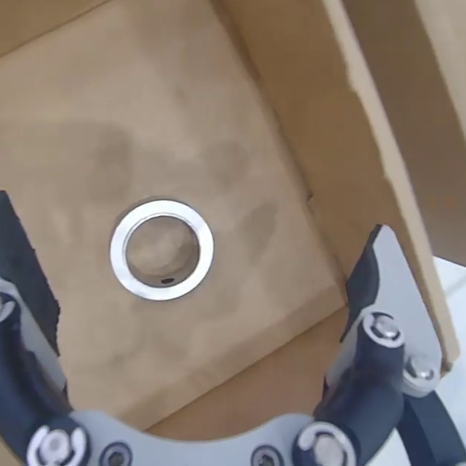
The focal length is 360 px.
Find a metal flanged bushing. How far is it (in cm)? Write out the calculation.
Location: (174, 285)
Edge pixels: (109, 250), (213, 250)
Size in the image = 213 - 109 = 104 px
Real size ~ 4.9 cm
Distance from the camera = focal length * real size / size in the image = 360 * 4.9 / 104 = 17.0 cm
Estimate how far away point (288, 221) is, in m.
0.192
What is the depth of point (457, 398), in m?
0.247
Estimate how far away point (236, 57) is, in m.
0.170
